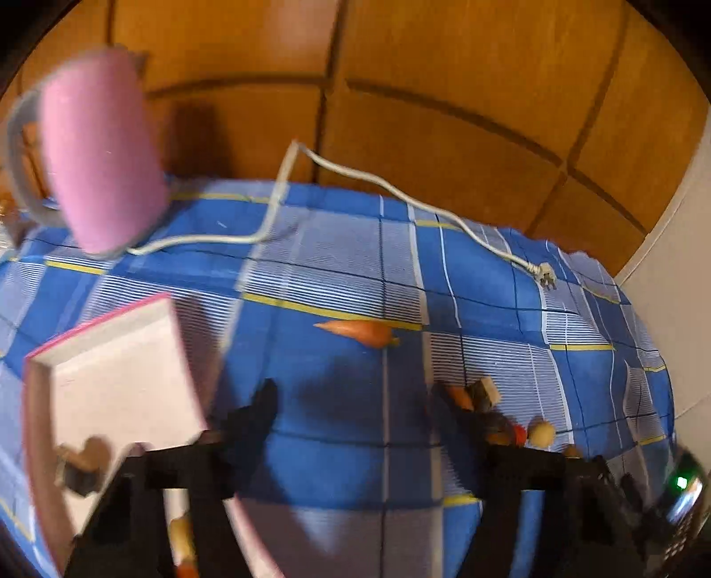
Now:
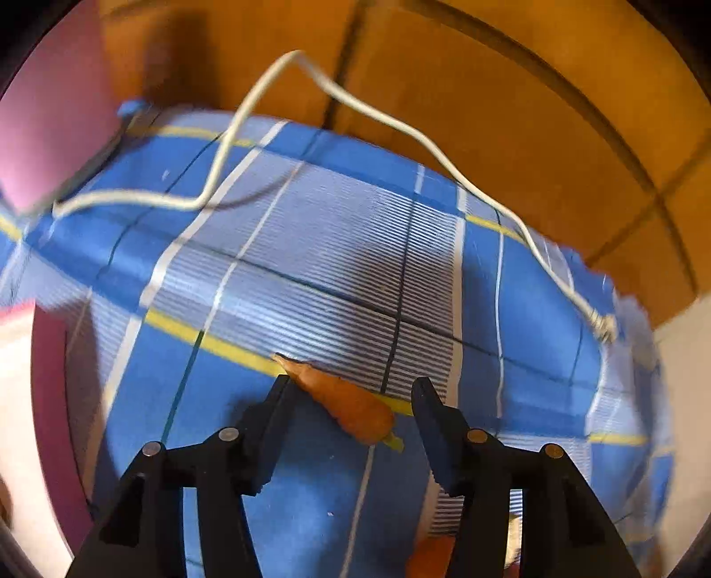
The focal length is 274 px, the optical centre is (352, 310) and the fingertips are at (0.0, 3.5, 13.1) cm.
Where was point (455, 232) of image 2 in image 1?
[409, 232]
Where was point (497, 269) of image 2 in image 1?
[441, 248]
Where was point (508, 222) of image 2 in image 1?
[445, 220]
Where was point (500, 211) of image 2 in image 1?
[438, 214]
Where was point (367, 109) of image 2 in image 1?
[344, 170]
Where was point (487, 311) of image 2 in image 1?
[438, 272]
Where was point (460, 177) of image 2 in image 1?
[408, 199]
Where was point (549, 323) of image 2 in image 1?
[487, 274]
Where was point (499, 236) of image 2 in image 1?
[439, 229]
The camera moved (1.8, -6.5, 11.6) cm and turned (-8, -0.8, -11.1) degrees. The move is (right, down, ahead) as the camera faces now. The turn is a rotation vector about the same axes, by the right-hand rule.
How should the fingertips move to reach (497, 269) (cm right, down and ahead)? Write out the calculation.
Same point in image 1: (441, 248)
Lens distortion: large, but it has little effect on this depth
Without the rotation = (441, 248) rotated by (8, 0.8, 11.1) degrees = (463, 226)
Disparity in y = 226 - 269 = -43 px
Pixels from centre = 226 - 310 = -84 px
Depth = (focal length * move down - pixels from centre * move ahead) / disparity = (274 * (-6.5) - (-84) * 11.6) / (-43) = (-1781 - (-974.4)) / (-43) = -806.6 / (-43) = 18.8 cm
Right of the camera ≈ 11.2 cm
Down from the camera ≈ -3.1 cm
From the fingertips = (right, down, depth) - fingertips = (11.2, -3.1, 18.8) - (0.0, 3.5, 13.1) = (11.2, -6.6, 5.7) cm
Between the fingers? no
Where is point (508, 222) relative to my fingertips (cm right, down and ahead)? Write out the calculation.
Same point in image 1: (445, 220)
Lens distortion: too large to triangulate
Depth ≈ 20.8 cm
Right of the camera ≈ 14.0 cm
Down from the camera ≈ -7.8 cm
From the fingertips = (right, down, depth) - fingertips = (14.0, -7.8, 20.8) - (0.0, 3.5, 13.1) = (14.0, -11.3, 7.7) cm
Between the fingers? no
